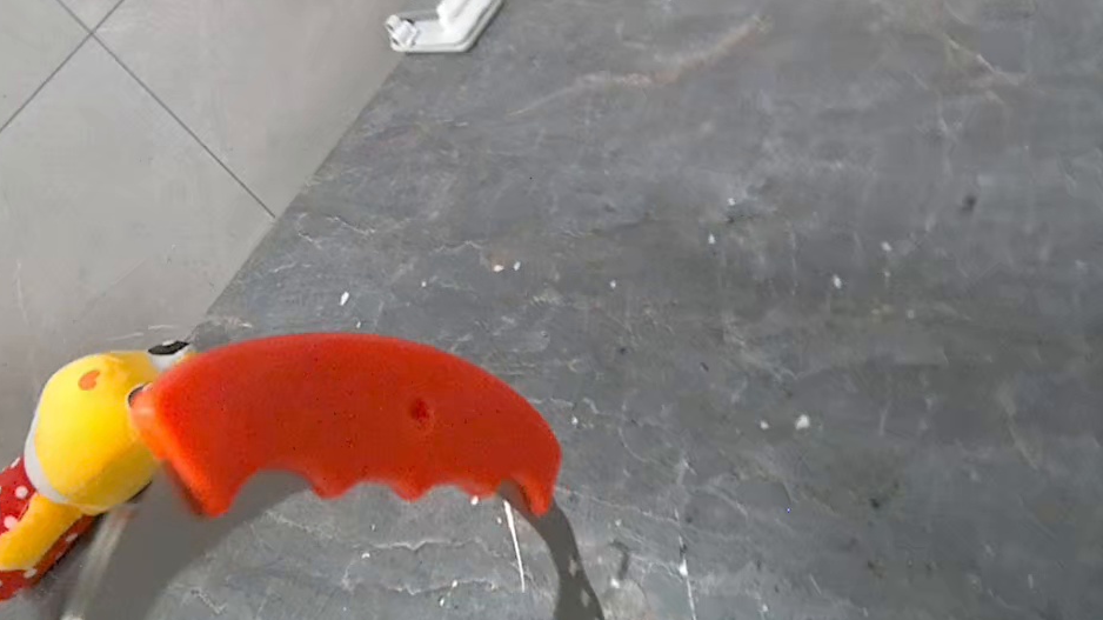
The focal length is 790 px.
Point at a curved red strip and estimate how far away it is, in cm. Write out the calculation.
Location: (343, 412)
Edges: (135, 425), (546, 424)
Size in pixels = sqrt((546 - 135)^2 + (425 - 424)^2) = 411 px
Real size ≈ 7.1 cm
Distance from the camera = focal length * real size / size in pixels = 790 * 7.1 / 411 = 13.6 cm
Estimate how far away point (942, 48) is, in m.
0.415
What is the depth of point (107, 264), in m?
0.672
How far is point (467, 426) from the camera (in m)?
0.142
